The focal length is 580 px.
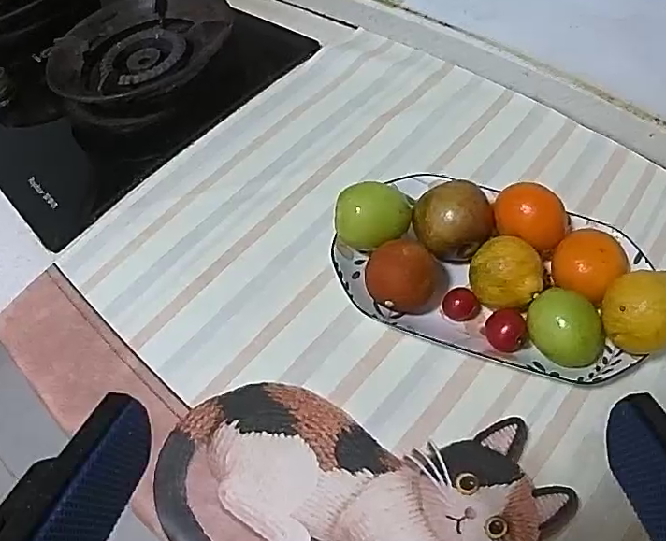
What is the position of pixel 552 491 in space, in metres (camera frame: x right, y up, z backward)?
(0.155, -0.163, -0.372)

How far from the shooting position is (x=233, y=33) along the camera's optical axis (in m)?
0.707

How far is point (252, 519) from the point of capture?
0.383 m

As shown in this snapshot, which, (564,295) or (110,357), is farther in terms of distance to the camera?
(110,357)

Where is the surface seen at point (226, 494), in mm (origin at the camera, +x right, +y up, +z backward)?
(-79, -165, -394)

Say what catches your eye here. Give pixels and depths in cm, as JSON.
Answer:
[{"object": "mottled yellow-green fruit", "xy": [505, 270], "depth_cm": 41.1}, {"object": "yellow lemon", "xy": [642, 311], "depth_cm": 36.1}]

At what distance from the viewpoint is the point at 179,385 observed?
1.465ft

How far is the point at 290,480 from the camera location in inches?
15.62

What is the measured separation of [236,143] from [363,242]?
0.725 ft

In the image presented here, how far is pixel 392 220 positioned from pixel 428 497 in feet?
0.699

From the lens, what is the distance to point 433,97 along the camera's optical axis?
1.998 feet

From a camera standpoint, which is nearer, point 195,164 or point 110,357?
point 110,357

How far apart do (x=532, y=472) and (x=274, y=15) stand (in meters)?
0.648

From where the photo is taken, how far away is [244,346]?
1.516ft

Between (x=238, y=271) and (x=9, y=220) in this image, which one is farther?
(x=9, y=220)

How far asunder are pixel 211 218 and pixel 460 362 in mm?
267

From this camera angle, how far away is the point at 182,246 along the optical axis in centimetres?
52.3

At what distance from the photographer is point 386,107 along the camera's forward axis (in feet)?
1.990
